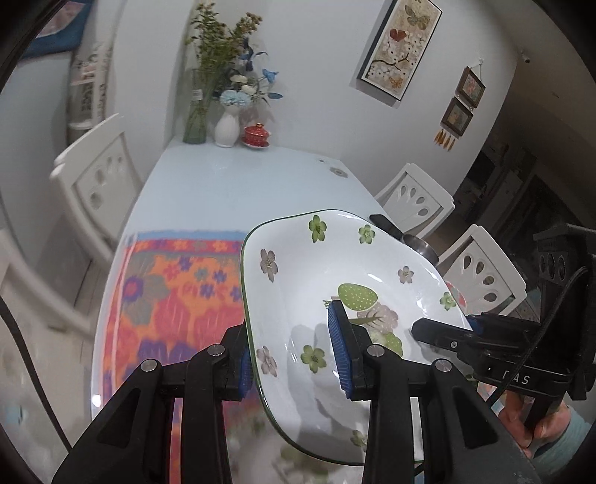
Looking through the camera, the surface at x=397, y=153 is about 43.7 in away.
The surface at x=472, y=212 lies at roughly 148.6 in from the camera.
The estimated depth of the surface at x=279, y=93 from the camera is 30.3 in.
The surface at x=397, y=153 and the surface at x=206, y=214 sit about 43.2 in from each other.
The additional distance from the camera to the surface at x=182, y=350, beyond the surface at x=386, y=392, is 7.6 in.
Of the surface at x=319, y=114 and the surface at x=206, y=214, the one in front from the camera's view is the surface at x=206, y=214.
Straight-line distance, the surface at x=182, y=350 to the surface at x=472, y=212: 210.9 in.
